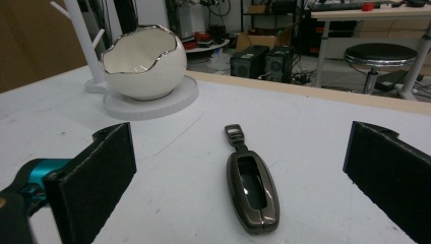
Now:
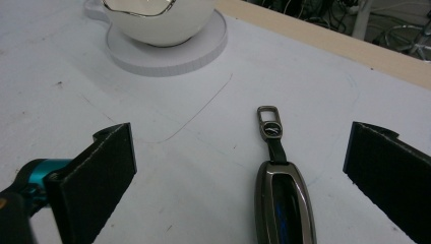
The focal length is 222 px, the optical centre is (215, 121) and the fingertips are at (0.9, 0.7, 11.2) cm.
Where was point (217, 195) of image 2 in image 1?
[196, 184]
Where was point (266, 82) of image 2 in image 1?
[230, 113]
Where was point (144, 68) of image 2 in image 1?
[134, 113]
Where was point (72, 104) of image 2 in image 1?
[73, 144]
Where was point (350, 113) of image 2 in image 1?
[295, 122]
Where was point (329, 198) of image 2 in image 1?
[287, 173]
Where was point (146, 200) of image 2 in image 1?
[137, 196]
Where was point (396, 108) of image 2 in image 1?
[329, 115]
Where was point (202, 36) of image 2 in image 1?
[178, 91]
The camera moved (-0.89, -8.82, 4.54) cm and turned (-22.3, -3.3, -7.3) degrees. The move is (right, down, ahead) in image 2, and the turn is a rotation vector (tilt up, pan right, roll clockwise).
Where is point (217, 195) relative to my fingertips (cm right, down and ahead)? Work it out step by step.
In image 1: (196, 184)
Lens distortion: small
Without the rotation = (196, 184) rotated by (22.3, 3.3, 7.3) degrees = (207, 94)
Disparity in y = 94 - 195 = -101 px
Pixels from centre = 94 - 121 = -27 px
Depth = (focal length × move down - pixels from centre × move ahead) / disparity = (222 × (-8.82) - (-27) × 4.54) / (-101) = (-1958.04 - (-122.58)) / (-101) = -1835.46 / (-101) = 18.2 cm
Right of the camera = (x - centre x) × depth / focal length = (217 - 215) × 18.2 / 222 = 0.2 cm
Down from the camera = (y - centre y) × depth / focal length = (195 - 121) × 18.2 / 222 = 6.1 cm
From the fingertips = (right, down, depth) - fingertips = (0.2, 6.1, 18.2) - (0.9, 0.7, 11.2) = (-0.7, 5.4, 7.0) cm
Would the fingertips close on that exact spot? no
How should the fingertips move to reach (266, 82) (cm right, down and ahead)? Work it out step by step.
In image 1: (230, 113)
Lens distortion: small
Without the rotation = (230, 113) rotated by (22.3, 3.3, 7.3) degrees = (252, 24)
Disparity in y = 24 - 82 = -58 px
Pixels from centre = 24 - 121 = -97 px
Depth = (focal length × move down - pixels from centre × move ahead) / disparity = (222 × (-8.82) - (-97) × 4.54) / (-58) = (-1958.04 - (-440.38)) / (-58) = -1517.66 / (-58) = 26.2 cm
Right of the camera = (x - centre x) × depth / focal length = (266 - 215) × 26.2 / 222 = 6.0 cm
Down from the camera = (y - centre y) × depth / focal length = (82 - 121) × 26.2 / 222 = -4.6 cm
From the fingertips = (right, down, depth) - fingertips = (6.0, -4.6, 26.2) - (0.9, 0.7, 11.2) = (5.1, -5.3, 15.0) cm
Would the fingertips close on that exact spot? no
